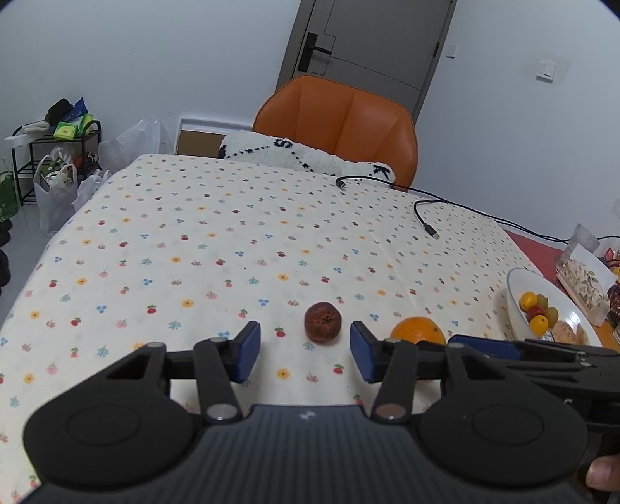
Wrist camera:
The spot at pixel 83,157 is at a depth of 45 in.
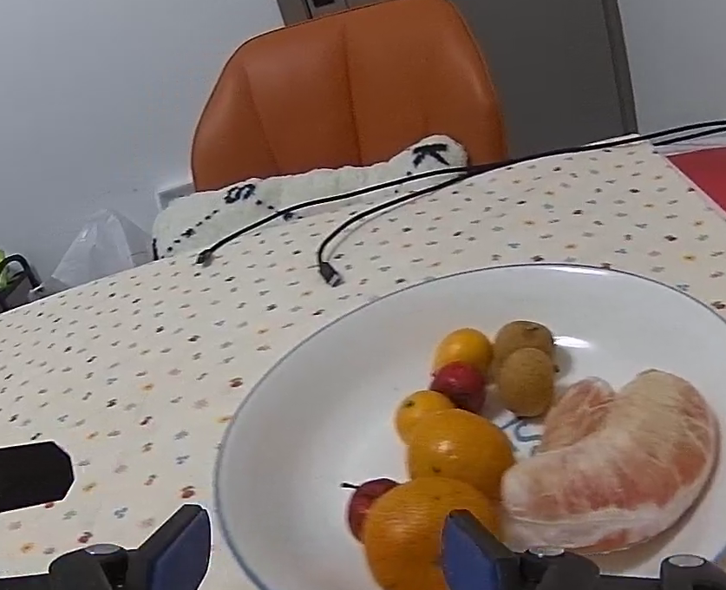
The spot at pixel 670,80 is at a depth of 55 in.
